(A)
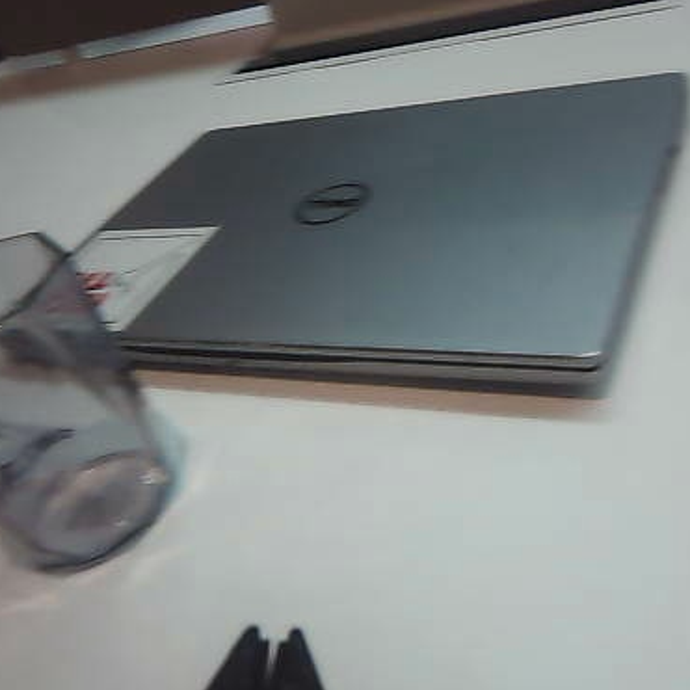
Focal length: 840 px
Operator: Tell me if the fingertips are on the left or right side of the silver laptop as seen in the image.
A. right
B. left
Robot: B. left
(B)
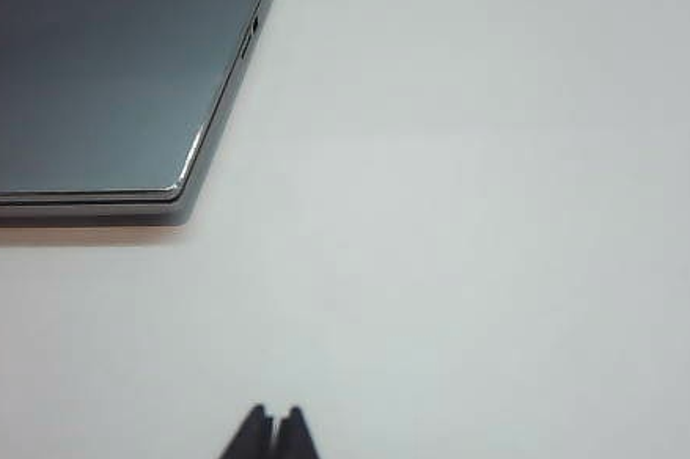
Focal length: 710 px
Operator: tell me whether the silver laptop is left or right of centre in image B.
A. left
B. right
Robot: A. left
